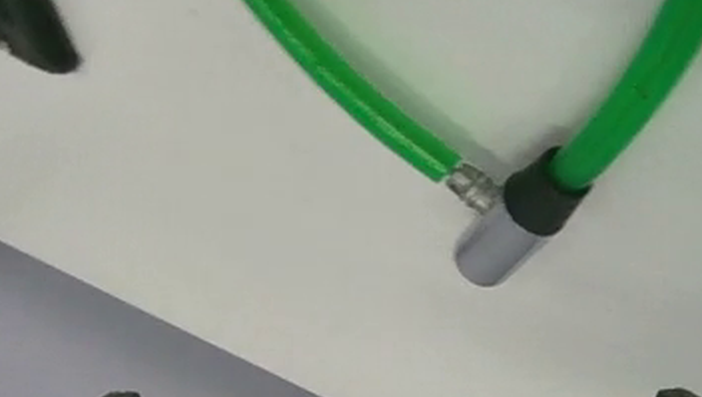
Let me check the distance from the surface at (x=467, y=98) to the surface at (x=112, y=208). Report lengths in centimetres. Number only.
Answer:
27.6
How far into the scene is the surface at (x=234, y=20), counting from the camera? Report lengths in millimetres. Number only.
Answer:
308
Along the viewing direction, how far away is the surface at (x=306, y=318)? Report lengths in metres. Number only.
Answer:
0.415
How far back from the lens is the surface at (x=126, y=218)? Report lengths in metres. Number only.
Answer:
0.476
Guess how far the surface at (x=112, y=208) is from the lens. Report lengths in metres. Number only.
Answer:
0.478
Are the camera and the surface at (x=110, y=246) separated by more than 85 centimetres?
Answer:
Nope.
